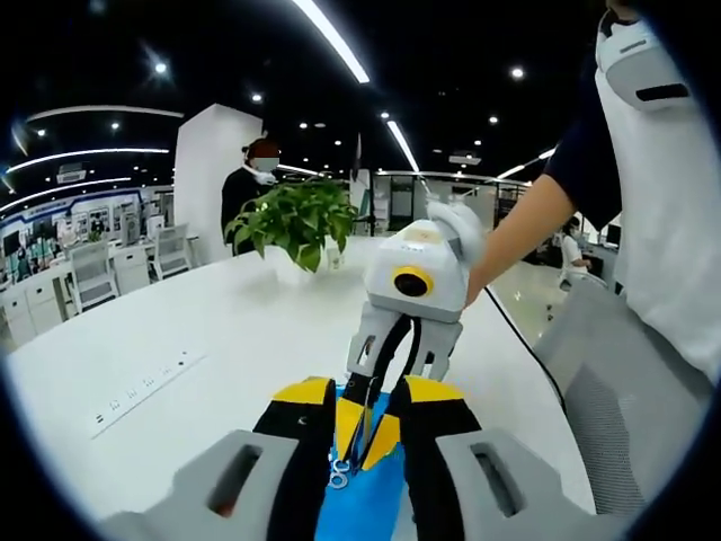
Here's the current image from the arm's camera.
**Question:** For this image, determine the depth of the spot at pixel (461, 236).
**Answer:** 0.15 m

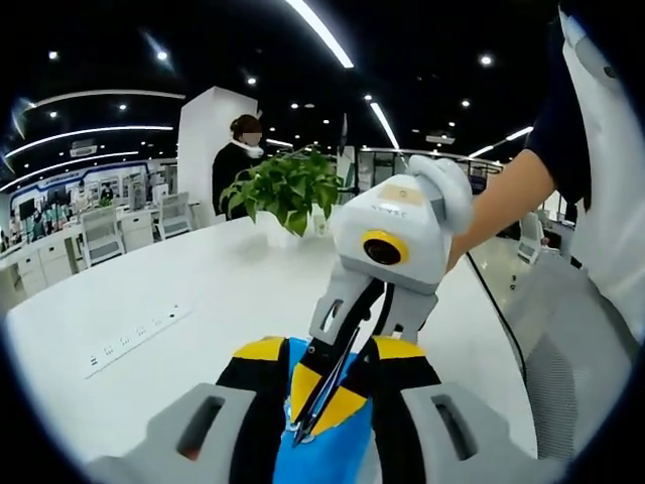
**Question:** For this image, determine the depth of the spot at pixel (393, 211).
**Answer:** 0.10 m

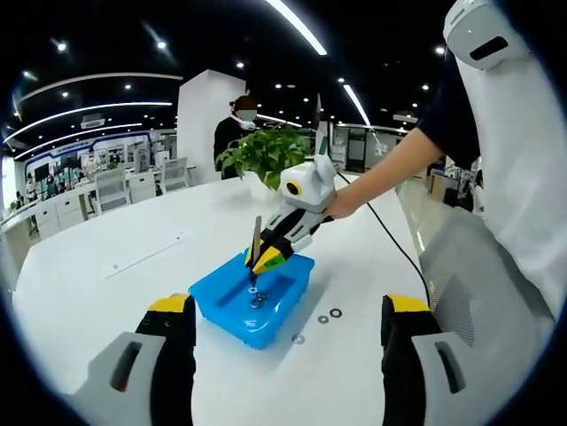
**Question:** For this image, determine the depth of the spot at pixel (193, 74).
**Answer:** 2.68 m

